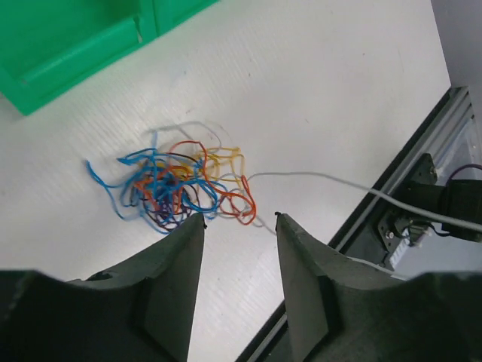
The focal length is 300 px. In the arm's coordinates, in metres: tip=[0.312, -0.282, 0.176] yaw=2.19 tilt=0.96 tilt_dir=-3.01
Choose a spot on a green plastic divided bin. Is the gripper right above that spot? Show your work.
Green plastic divided bin: pixel (56, 41)
Going straight down, the gripper lands at: (147, 193)
Gap right in the image ≈ -0.070 m
Gap up in the image ≈ 0.122 m
Image right, in the arm's axes = (cos(yaw), sin(yaw)) = (cos(2.19), sin(2.19)) = (-0.580, 0.814)
Image up, in the arm's axes = (-sin(yaw), cos(yaw)) = (-0.814, -0.580)
Move = gap right · image right + gap up · image up = -0.070 · (-0.580, 0.814) + 0.122 · (-0.814, -0.580) = (-0.059, -0.128) m
Target = tip + move = (0.312, -0.282) + (-0.059, -0.128) = (0.253, -0.410) m
Distance to move = √((-0.059)² + (-0.128)²) = 0.141 m
Lined up (within 0.02 m)? 0.141 ≥ 0.02, so no
